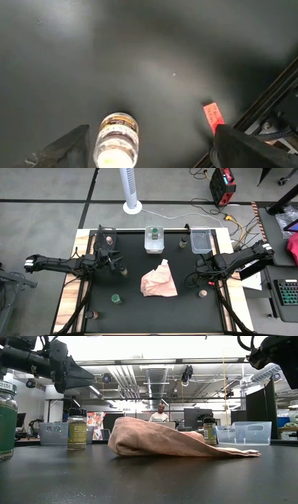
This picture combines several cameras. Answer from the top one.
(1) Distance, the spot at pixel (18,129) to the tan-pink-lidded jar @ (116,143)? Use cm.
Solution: 12.3 centimetres
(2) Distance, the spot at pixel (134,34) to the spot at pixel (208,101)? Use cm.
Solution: 9.9 centimetres
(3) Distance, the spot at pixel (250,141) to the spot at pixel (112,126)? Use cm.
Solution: 14.7 centimetres
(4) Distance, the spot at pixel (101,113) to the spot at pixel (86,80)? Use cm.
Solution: 3.9 centimetres
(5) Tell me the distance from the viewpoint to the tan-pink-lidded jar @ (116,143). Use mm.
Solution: 194 millimetres
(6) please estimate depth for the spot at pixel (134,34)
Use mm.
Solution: 214 millimetres
